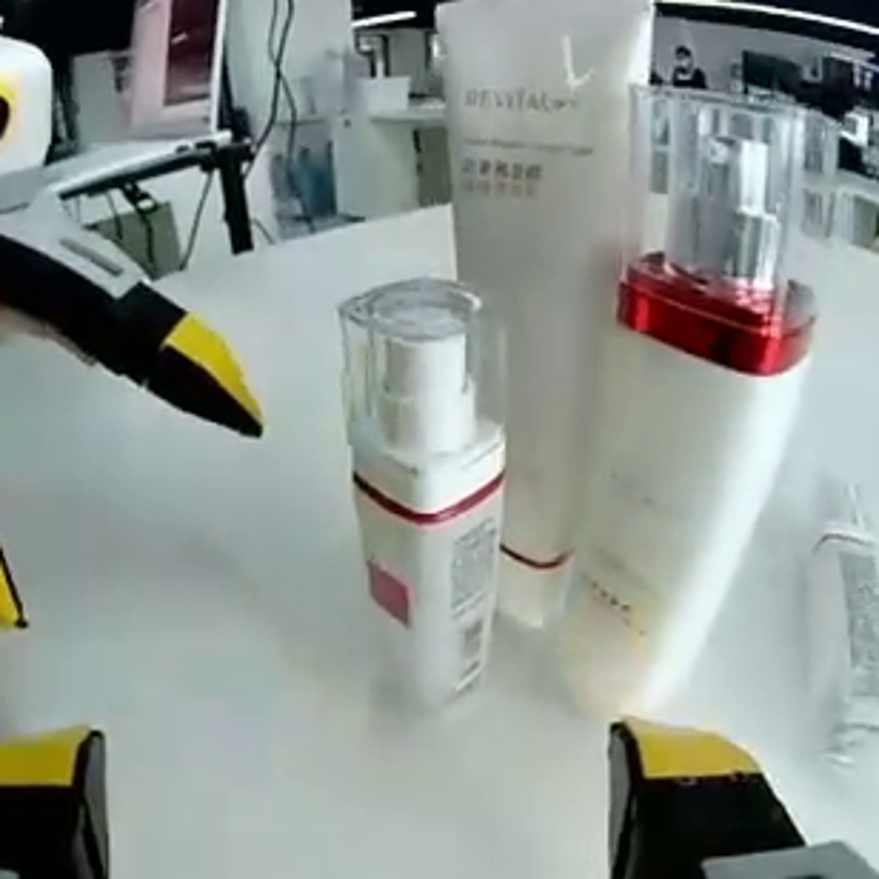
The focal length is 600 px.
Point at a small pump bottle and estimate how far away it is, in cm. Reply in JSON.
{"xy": [426, 498], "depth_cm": 12.3}
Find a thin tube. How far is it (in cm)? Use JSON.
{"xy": [846, 626], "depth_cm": 14.1}
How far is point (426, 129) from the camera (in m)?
3.32
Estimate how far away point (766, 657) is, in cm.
16.9
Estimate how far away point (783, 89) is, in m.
3.31
